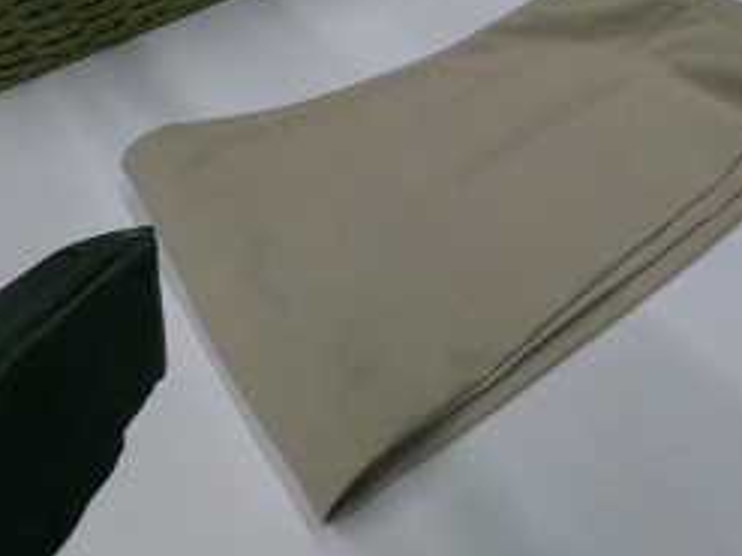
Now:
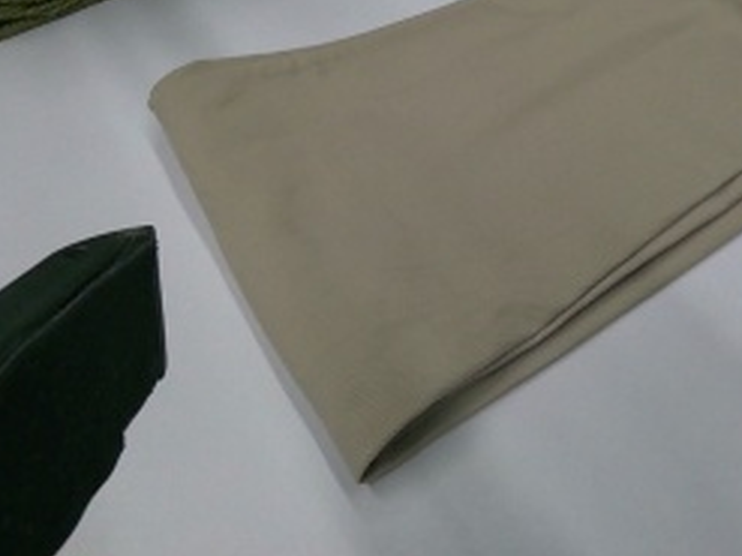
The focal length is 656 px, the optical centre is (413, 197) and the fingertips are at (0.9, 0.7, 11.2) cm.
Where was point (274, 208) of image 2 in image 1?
[242, 264]
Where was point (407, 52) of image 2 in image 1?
[366, 112]
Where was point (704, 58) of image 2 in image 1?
[639, 114]
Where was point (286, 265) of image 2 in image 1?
[255, 319]
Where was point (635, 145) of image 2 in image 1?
[577, 197]
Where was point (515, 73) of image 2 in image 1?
[467, 131]
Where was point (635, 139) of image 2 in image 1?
[577, 191]
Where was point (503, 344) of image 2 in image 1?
[454, 389]
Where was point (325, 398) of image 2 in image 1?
[292, 445]
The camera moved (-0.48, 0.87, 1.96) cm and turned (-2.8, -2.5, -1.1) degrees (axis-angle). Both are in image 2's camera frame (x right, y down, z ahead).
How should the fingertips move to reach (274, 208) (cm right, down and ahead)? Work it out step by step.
Match in image 1: (242, 264)
Lens distortion: small, but the point shifts too little to triangulate reliably
Depth by eye ≈ 24.7 cm
Right of the camera = (x - centre x) * depth / focal length = (274 - 413) * 24.7 / 656 = -5.2 cm
Down from the camera = (y - centre y) * depth / focal length = (208 - 197) * 24.7 / 656 = 0.4 cm
Offset = (right, down, depth) - fingertips = (-5.2, 0.4, 24.7) - (0.9, 0.7, 11.2) = (-6.1, -0.3, 13.5) cm
Between the fingers? no
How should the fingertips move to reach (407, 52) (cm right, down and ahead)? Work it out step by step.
Match in image 1: (366, 112)
Lens distortion: small
With the camera's turn undone = (366, 112) rotated by (2.8, 2.5, 1.1) degrees = (396, 79)
Disparity in y = 79 - 52 = 27 px
Pixels from centre = 79 - 197 = -118 px
Depth = (focal length * move down - pixels from centre * move ahead) / disparity = (656 * 0.87 - (-118) * 1.96) / 27 = (570.72 - (-231.28)) / 27 = 802 / 27 = 29.7 cm
Right of the camera = (x - centre x) * depth / focal length = (407 - 413) * 29.7 / 656 = -0.3 cm
Down from the camera = (y - centre y) * depth / focal length = (52 - 197) * 29.7 / 656 = -6.6 cm
Offset = (right, down, depth) - fingertips = (-0.3, -6.6, 29.7) - (0.9, 0.7, 11.2) = (-1.2, -7.3, 18.5) cm
Between the fingers? no
